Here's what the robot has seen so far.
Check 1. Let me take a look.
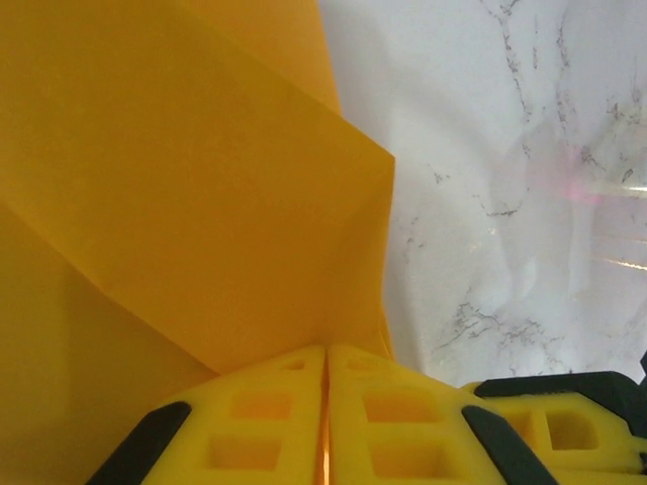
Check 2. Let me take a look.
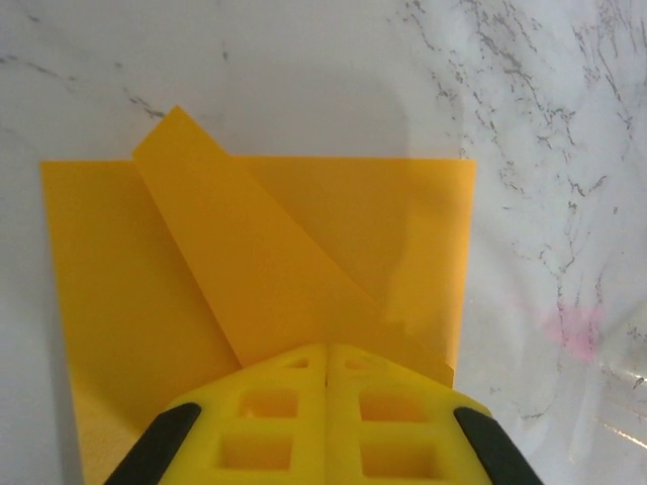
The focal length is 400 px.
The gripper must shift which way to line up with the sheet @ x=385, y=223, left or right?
Right
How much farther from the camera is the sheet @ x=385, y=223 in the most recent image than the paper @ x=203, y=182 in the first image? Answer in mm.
30 mm
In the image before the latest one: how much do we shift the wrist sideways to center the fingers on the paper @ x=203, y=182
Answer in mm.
Left 21 mm
